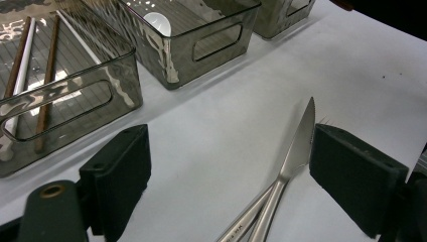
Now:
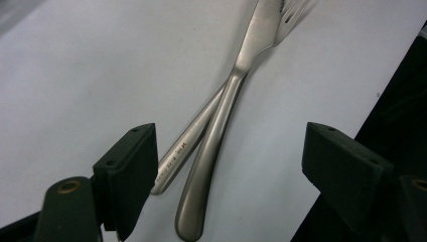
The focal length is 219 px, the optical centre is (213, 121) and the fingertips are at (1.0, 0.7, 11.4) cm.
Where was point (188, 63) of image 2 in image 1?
[246, 166]
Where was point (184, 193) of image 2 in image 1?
out of view
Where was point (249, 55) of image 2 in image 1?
[289, 168]
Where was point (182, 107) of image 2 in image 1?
[240, 196]
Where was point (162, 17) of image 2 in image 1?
[230, 135]
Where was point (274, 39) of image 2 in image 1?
[306, 160]
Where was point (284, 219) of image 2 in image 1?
out of view
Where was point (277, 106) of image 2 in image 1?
[309, 209]
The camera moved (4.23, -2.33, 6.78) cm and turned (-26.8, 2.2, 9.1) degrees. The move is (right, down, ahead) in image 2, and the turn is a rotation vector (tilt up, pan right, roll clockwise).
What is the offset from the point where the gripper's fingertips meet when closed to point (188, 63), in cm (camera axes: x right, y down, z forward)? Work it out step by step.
In image 1: (246, 166)
Lens distortion: small
With the camera's turn undone = (246, 166) rotated by (26.8, -2.2, -9.1) degrees = (236, 57)
Parallax in x = 236 − 188 = 48 px
Pixels from centre = 236 − 213 = 23 px
Depth = (focal length × move right − pixels from centre × move ahead) / parallax = (219 × 4.23 − 23 × 6.78) / 48 = (926.37 − 155.94) / 48 = 770.43 / 48 = 16.1 cm
Right of the camera = (x − centre x) × depth / focal length = (188 − 213) × 16.1 / 219 = -1.8 cm
Down from the camera = (y − centre y) × depth / focal length = (63 − 121) × 16.1 / 219 = -4.3 cm
From the fingertips = (right, down, depth) − fingertips = (-1.8, -4.3, 16.1) − (1.0, 0.7, 11.4) = (-2.8, -5.0, 4.7) cm
Would closing now pinch that exact spot? no
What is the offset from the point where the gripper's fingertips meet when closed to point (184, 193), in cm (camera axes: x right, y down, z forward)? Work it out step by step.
In image 1: out of view, so can't triangulate
Depth by eye ≈ 13.8 cm
Right of the camera = (x − centre x) × depth / focal length = (184 − 213) × 13.8 / 219 = -1.8 cm
Down from the camera = (y − centre y) × depth / focal length = (193 − 121) × 13.8 / 219 = 4.5 cm
From the fingertips = (right, down, depth) − fingertips = (-1.8, 4.5, 13.8) − (1.0, 0.7, 11.4) = (-2.8, 3.8, 2.4) cm
Would closing now pinch that exact spot? no
